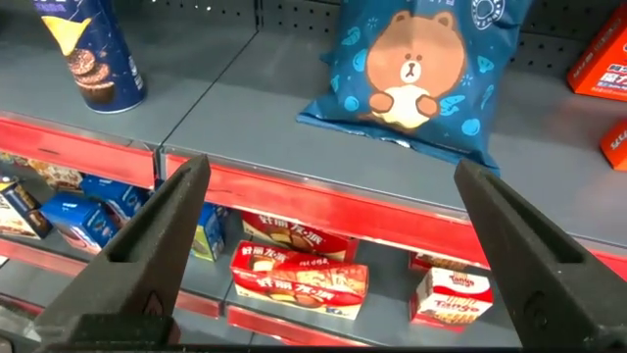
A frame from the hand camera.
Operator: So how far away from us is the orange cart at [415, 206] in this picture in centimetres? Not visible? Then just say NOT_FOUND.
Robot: NOT_FOUND
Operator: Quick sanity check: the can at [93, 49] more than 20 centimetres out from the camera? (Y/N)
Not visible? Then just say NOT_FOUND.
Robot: Y
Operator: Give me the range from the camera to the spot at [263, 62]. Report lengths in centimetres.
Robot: Roughly 45.3 centimetres.
